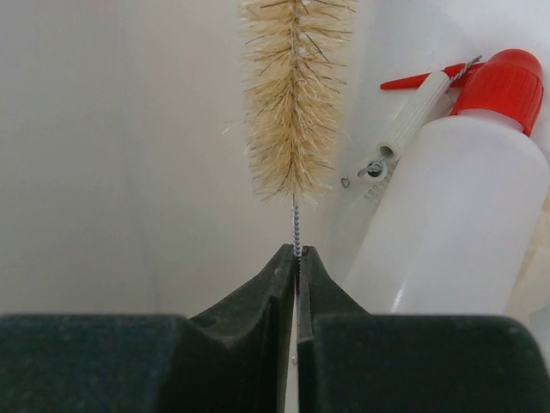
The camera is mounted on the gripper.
Prompt: From the camera, how far is pixel (418, 23)?
Response: 7.3 inches

Prompt: From the camera, how far is pixel (20, 251)?
Response: 3.4 inches

Prompt: From the camera, how far is pixel (11, 194)?
Response: 3.3 inches

